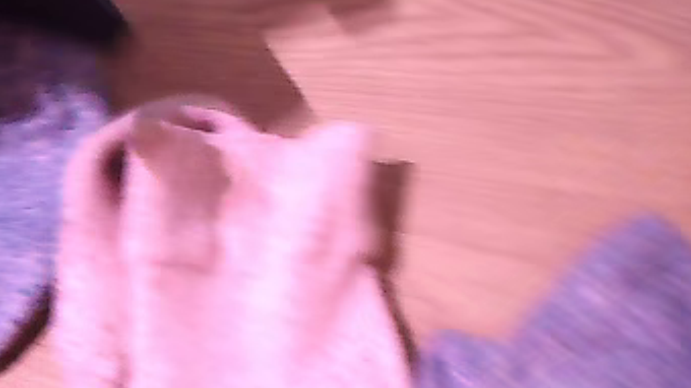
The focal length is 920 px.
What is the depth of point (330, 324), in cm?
32.0
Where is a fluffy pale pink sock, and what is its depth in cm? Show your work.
Position in the image: (228, 338)
Opposite edges: (68, 373), (388, 317)
Size in the image = √((388 - 68)² + (373 - 317)²) = 325 px
Actual size ≈ 10.7 cm
Depth = focal length × actual size / size in the image = 920 × 10.7 / 325 = 30.3 cm
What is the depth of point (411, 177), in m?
0.37
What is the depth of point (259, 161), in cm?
33.3
